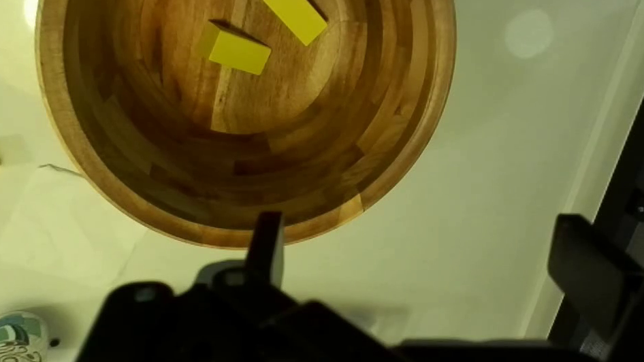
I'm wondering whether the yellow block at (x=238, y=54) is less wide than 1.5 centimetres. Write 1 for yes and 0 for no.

0

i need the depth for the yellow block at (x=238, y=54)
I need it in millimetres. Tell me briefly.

The depth of the yellow block at (x=238, y=54) is 457 millimetres.

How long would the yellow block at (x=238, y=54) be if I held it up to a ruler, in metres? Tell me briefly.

Tip to tip, the yellow block at (x=238, y=54) measures about 0.064 metres.

